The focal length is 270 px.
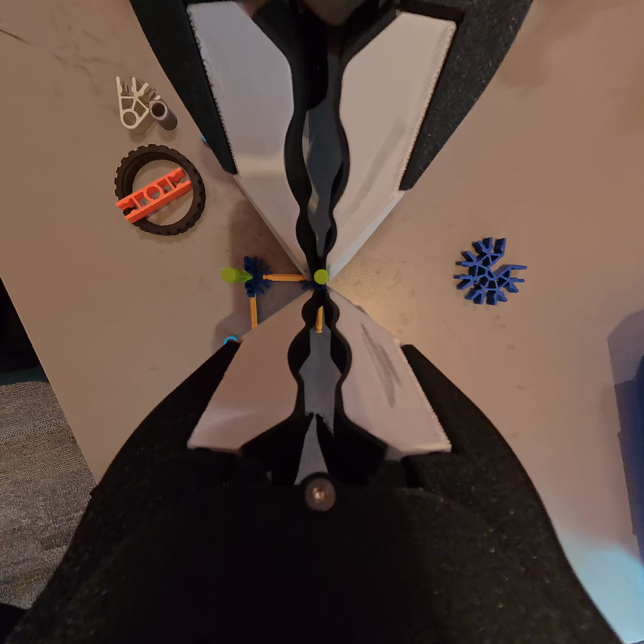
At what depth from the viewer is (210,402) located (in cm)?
7.4

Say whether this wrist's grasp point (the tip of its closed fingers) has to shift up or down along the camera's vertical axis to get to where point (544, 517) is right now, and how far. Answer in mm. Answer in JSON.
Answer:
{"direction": "down", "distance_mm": 53}

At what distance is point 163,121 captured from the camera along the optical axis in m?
0.137

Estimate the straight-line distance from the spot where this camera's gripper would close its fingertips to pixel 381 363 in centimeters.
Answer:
7.3

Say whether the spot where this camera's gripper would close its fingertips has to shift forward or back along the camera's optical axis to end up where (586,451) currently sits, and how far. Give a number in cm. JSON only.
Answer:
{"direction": "forward", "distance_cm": 2.4}

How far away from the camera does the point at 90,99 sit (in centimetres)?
14.0

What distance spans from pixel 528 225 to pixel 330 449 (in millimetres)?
178

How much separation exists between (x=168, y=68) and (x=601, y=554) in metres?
0.351

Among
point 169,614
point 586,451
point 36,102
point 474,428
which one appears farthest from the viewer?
point 586,451

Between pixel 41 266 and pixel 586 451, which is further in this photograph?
pixel 586 451

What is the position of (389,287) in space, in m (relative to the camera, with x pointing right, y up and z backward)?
(0.040, 0.020, -0.159)

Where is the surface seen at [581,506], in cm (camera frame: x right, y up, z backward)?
(17.5, -12.5, -18.2)

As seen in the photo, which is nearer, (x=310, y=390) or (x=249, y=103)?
(x=249, y=103)

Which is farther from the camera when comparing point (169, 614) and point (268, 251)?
point (268, 251)

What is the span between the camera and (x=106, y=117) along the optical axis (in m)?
0.142

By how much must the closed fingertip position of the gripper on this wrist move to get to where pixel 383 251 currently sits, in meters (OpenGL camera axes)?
(0.035, 0.026, -0.003)

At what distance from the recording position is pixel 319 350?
0.537 feet

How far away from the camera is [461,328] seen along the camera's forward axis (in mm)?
163

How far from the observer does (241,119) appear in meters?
0.082

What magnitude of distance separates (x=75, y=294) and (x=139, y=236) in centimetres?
5.1

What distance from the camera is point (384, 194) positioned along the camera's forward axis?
9.5 centimetres

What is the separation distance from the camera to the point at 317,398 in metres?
0.168

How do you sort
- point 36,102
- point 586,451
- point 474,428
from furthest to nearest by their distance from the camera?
point 586,451, point 36,102, point 474,428

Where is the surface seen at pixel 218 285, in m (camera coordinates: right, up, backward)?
(-0.060, 0.021, -0.157)

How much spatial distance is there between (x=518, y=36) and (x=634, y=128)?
80 millimetres

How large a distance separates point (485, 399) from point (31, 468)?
57.42 inches

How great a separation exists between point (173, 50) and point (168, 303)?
0.385 ft
